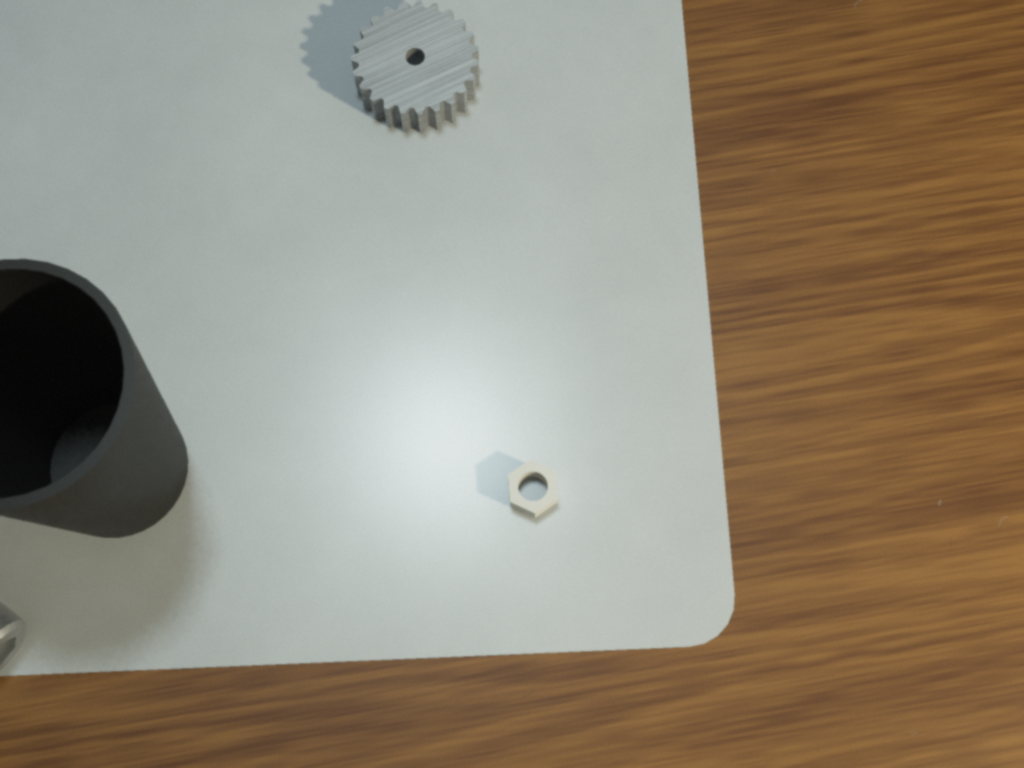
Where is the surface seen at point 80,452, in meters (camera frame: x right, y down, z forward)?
(-0.147, 0.023, 0.446)

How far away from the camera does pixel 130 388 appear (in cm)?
34.7

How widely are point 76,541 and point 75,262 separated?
3.98 inches

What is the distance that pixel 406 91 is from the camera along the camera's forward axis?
473 mm

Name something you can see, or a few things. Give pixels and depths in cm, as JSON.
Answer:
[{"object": "cup", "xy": [77, 409], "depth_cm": 44.5}, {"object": "gear", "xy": [416, 66], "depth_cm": 47.6}]

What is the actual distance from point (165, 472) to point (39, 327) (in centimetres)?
5.9

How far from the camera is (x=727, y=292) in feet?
1.536

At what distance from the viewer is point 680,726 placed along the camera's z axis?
426 mm

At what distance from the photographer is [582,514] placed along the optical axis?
0.445 metres

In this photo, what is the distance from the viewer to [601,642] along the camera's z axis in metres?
0.433

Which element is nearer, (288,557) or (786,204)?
(288,557)

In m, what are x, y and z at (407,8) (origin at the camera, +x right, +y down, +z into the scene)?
(-0.038, -0.138, 0.482)

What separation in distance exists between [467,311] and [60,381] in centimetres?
13.9

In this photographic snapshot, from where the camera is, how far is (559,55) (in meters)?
0.494

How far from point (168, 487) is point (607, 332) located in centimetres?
15.9

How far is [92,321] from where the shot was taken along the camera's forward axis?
380 mm

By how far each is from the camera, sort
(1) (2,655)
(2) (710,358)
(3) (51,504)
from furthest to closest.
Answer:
(2) (710,358), (1) (2,655), (3) (51,504)

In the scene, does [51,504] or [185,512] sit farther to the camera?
[185,512]
